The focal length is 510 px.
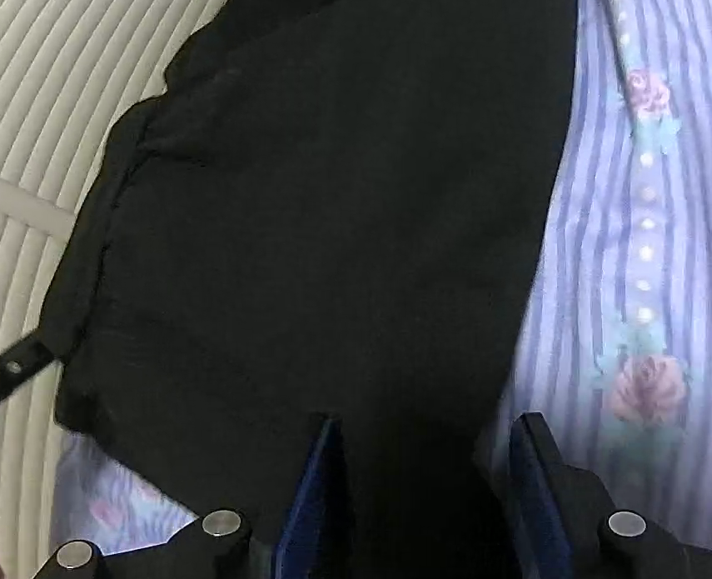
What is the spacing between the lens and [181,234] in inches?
7.91

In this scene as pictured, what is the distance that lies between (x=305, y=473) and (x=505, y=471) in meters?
0.05

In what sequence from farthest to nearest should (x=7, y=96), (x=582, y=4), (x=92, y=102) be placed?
(x=92, y=102) > (x=7, y=96) > (x=582, y=4)

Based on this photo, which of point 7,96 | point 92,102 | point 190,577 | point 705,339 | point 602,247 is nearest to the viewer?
point 190,577

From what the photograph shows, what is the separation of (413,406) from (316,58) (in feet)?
0.44

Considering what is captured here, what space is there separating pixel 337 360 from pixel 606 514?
8.3 centimetres

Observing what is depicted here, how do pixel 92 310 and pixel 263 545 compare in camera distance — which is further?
pixel 92 310

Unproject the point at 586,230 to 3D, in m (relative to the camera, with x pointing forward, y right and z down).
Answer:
(0.111, 0.054, -0.014)

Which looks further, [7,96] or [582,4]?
[7,96]

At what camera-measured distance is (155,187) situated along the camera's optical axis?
22.4 cm

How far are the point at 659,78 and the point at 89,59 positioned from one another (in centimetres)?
98.2

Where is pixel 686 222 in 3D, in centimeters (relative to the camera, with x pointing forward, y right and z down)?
(9.6, 7.3, -1.5)

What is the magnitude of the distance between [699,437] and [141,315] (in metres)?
0.20

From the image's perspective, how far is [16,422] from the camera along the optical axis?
0.66 m

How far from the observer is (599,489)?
0.258 feet

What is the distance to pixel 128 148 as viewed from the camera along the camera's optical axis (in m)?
0.25

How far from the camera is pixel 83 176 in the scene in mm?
816

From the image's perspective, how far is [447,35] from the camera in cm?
14.6

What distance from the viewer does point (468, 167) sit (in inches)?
5.14

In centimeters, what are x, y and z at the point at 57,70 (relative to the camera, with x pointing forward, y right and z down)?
(75.3, -55.0, -38.6)

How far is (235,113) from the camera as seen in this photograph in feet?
0.65

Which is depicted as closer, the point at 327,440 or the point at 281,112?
the point at 327,440

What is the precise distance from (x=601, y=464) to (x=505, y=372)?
3.1cm
